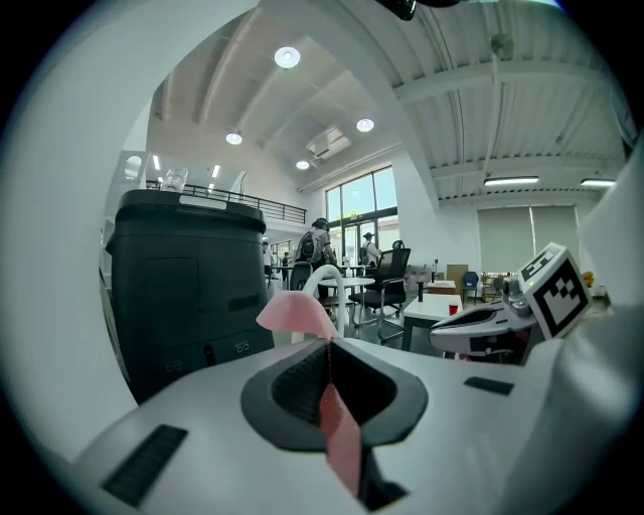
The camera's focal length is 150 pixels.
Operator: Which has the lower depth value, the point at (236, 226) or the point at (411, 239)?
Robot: point at (236, 226)
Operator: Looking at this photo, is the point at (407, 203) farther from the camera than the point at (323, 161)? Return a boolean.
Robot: False
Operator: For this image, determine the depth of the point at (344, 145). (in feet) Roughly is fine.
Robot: 15
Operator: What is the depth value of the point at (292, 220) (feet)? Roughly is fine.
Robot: 21
